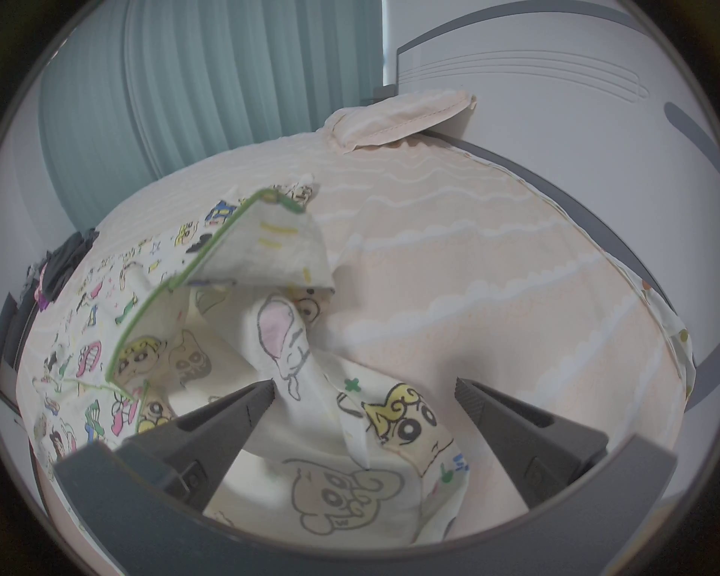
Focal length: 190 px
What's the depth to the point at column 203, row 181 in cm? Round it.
around 41 centimeters

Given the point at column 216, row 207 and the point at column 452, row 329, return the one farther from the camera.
the point at column 216, row 207

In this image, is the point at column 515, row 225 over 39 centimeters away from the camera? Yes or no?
no

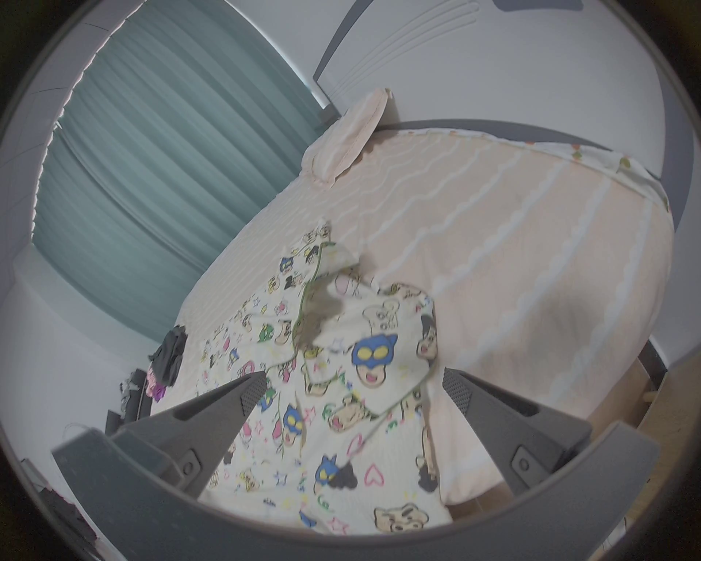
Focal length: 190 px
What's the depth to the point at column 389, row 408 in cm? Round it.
around 15 centimeters

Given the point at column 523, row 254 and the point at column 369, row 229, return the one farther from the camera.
the point at column 369, row 229

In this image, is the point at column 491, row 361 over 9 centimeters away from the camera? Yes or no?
yes

